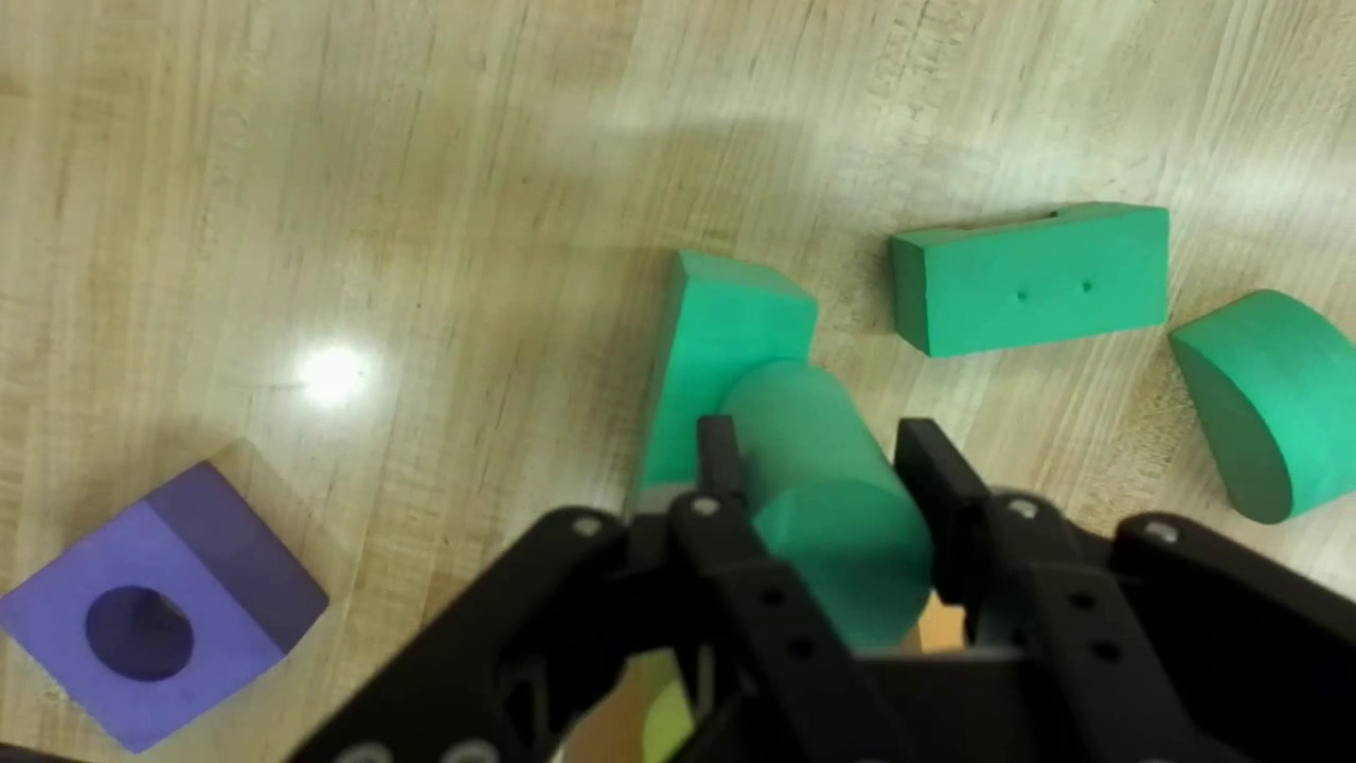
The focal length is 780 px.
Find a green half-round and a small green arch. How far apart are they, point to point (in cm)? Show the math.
Green half-round: pixel (1294, 392), depth ≈ 25.3 cm
Small green arch: pixel (1048, 287), depth ≈ 24.4 cm
Gap across the image ≈ 9.0 cm
Depth gap = 25.3 − 24.4 = 0.9 cm
Distance = √(gap across the image² + depth gap²) = √(9.0² + 0.9²) = 9.0 cm
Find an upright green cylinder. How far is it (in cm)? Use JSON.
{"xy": [848, 556], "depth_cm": 13.8}
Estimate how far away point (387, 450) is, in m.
0.302
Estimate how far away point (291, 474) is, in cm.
30.5
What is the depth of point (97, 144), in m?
0.274
